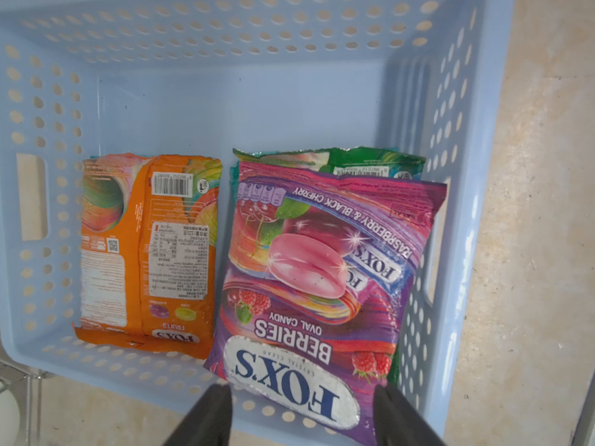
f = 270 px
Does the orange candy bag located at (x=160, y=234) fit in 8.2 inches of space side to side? Yes
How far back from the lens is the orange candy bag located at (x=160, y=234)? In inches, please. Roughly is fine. Approx. 9 inches
